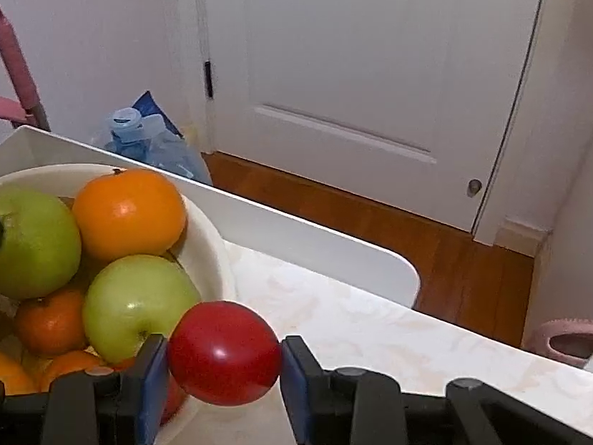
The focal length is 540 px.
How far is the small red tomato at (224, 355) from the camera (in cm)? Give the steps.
Real span ≈ 2.7 cm
Edges: (224, 301), (224, 405)
Span in the image = 405 − 301 = 104 px
Distance = focal length × real span / span in the image = 540 × 2.7 / 104 = 14.0 cm
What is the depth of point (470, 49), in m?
0.969
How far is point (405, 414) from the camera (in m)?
0.086
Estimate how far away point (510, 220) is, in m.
1.188
